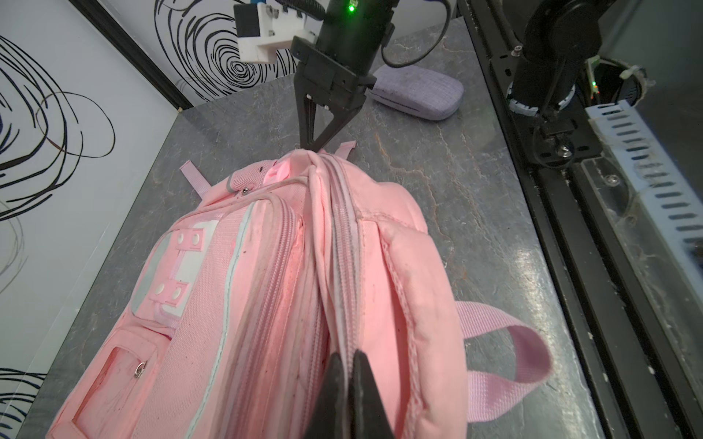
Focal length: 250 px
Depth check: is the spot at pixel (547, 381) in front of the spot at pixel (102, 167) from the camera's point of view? Yes
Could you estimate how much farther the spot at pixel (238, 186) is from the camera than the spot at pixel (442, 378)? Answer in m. It's 0.219m deeper.
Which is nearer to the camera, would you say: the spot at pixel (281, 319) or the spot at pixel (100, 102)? The spot at pixel (281, 319) is the nearer one.
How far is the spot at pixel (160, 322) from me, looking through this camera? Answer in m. About 0.254m.
